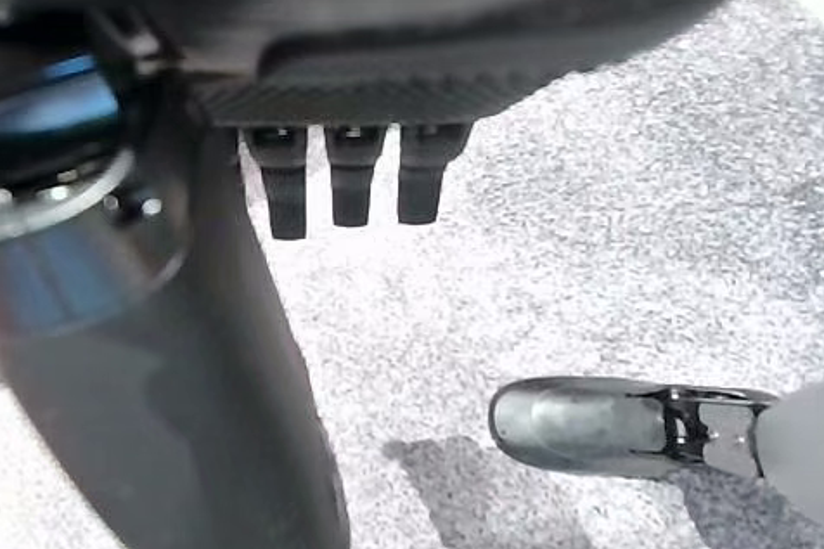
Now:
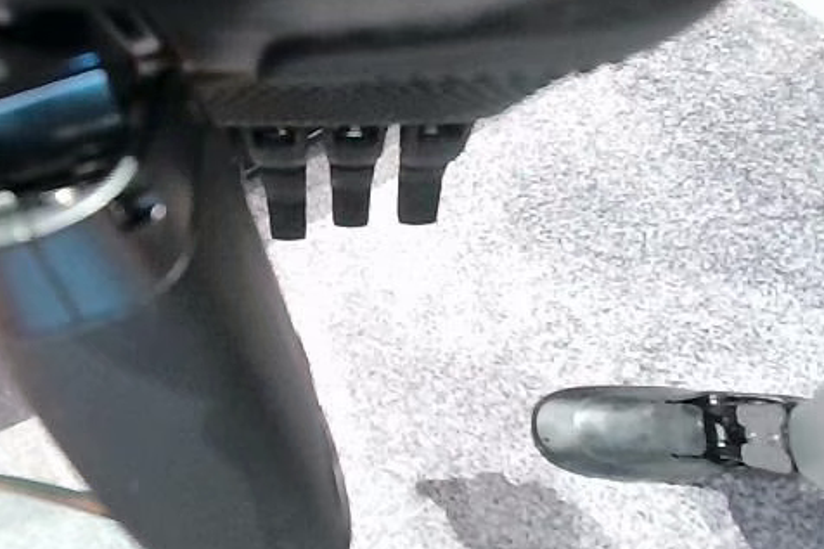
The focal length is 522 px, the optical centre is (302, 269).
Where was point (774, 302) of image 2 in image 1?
[738, 291]
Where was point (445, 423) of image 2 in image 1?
[401, 414]
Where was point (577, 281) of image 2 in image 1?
[540, 266]
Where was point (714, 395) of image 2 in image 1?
[675, 389]
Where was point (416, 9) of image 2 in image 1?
on the gripper
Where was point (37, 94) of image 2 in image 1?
moved
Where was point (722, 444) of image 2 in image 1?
[682, 440]
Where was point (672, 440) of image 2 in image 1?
[631, 436]
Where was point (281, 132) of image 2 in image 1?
on the gripper
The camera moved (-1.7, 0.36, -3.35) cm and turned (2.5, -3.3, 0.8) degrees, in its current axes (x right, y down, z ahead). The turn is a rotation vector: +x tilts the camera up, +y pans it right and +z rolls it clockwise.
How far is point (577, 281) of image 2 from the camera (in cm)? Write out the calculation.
Match in image 1: (540, 266)
Lens distortion: small
With the camera's turn undone = (540, 266) rotated by (-2.5, 3.3, -0.8) degrees = (578, 285)
Shift in y = 285 - 281 = 4 px, too small to triangulate
Depth by eye ~ 46.9 cm
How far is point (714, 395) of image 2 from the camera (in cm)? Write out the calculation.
Match in image 1: (675, 389)
Lens distortion: small
With the camera's turn undone = (675, 389) rotated by (-2.5, 3.3, -0.8) degrees = (729, 413)
Shift in y = 413 - 395 = 18 px
Pixels from centre = 413 - 269 = 144 px
Depth = (focal length * move down - pixels from centre * move ahead) / shift = (522 * 0.36 - 144 * (-3.35)) / 18 = (187.92 - (-482.4)) / 18 = 670.32 / 18 = 37.2 cm
